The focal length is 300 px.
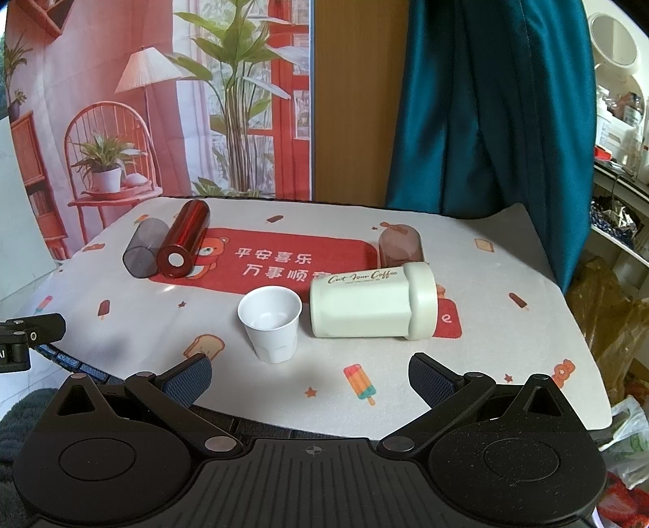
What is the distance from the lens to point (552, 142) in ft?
1.010

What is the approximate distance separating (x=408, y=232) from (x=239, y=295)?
0.870 feet

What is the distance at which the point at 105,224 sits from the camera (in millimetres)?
934

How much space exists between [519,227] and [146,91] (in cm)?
103.3

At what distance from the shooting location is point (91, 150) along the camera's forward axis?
744 mm

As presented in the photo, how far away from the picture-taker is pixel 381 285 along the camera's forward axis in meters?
0.311

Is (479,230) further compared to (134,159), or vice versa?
(134,159)

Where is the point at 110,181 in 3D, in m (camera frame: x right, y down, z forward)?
(-0.705, -0.349, 0.829)

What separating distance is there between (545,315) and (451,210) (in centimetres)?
32.6

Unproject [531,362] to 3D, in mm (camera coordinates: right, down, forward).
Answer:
(281, 103, 307)

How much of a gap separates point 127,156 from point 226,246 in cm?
62.5

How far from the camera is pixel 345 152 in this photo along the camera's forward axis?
2.325ft

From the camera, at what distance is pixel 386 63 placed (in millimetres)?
494

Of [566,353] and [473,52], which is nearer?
[566,353]

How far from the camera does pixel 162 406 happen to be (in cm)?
6.8

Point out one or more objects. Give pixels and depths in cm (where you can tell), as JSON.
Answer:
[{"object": "white paper cup", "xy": [271, 323]}, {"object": "red metallic tumbler", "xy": [185, 242], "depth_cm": 43.5}, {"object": "pale green mug", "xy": [371, 303], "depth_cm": 30.9}, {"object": "table", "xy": [527, 333], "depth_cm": 34.6}, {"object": "brown translucent tumbler", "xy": [400, 246], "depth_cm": 42.8}, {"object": "smoky grey tumbler", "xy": [143, 252], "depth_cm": 41.6}]

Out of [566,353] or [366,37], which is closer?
[566,353]

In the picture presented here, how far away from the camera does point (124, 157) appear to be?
2.568 ft
